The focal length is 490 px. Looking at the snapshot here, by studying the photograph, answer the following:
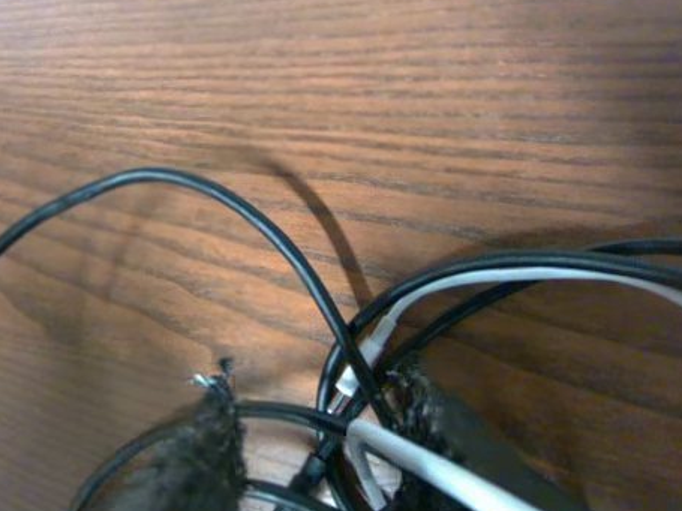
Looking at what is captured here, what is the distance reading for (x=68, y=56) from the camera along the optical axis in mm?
228

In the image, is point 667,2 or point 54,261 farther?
point 54,261

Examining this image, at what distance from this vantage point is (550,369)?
132mm

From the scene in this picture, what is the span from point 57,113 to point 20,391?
12.7 centimetres

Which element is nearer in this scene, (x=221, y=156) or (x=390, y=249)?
(x=390, y=249)

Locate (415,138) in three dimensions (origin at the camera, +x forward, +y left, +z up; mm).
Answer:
(161, -24, 38)

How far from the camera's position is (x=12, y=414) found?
0.593 feet

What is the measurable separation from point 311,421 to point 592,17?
150mm

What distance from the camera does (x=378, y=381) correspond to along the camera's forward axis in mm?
141

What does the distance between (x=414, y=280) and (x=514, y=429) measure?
47mm

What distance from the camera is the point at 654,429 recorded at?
4.83 inches

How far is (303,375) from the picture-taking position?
0.496 ft

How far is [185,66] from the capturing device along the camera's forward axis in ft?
0.66

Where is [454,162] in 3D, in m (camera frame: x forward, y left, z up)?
(0.155, -0.035, 0.029)

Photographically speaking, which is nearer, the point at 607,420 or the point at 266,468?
the point at 607,420

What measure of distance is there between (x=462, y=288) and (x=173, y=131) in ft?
0.43

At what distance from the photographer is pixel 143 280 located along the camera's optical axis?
0.586ft
